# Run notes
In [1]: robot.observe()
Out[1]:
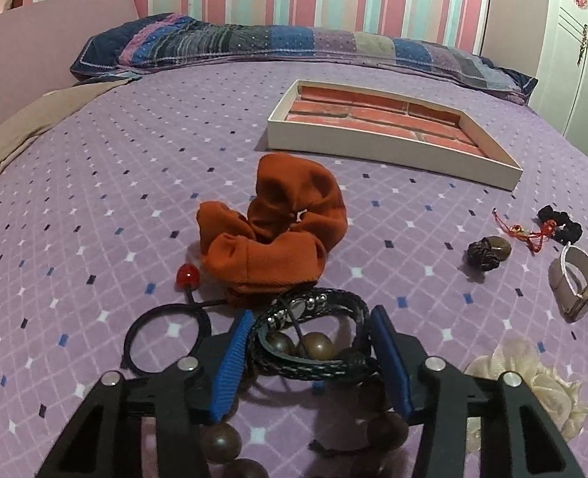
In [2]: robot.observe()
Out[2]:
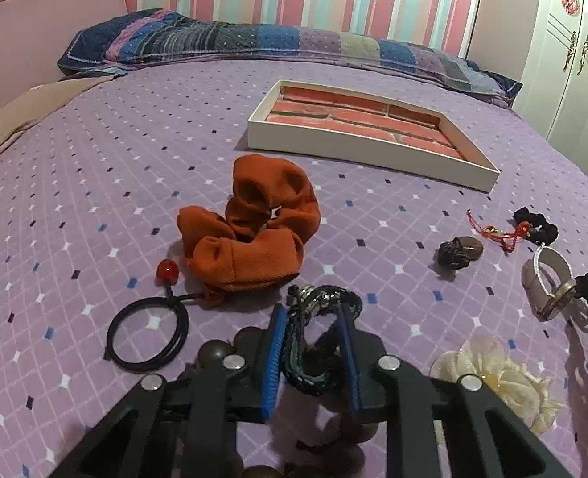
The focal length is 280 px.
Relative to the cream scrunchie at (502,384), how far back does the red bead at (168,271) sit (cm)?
5.8 cm more distance.
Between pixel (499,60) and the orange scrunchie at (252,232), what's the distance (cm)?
About 175.4 cm apart.
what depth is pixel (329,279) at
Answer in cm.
Approximately 18.0 cm.
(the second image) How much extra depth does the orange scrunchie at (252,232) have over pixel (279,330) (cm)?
About 7.2 cm.
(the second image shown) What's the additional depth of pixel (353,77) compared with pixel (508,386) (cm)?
Something like 63.6 cm.
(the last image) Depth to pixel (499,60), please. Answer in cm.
Its depth is about 97.3 cm.
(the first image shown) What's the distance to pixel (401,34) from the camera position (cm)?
That's 123.4 cm.
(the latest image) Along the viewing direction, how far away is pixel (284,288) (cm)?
The camera is 17.2 cm from pixel (284,288).
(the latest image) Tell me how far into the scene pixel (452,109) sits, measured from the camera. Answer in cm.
Estimated at 63.0 cm.
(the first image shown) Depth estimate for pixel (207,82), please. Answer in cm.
I'd say 58.9 cm.
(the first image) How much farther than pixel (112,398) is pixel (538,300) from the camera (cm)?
Just about 9.6 cm.
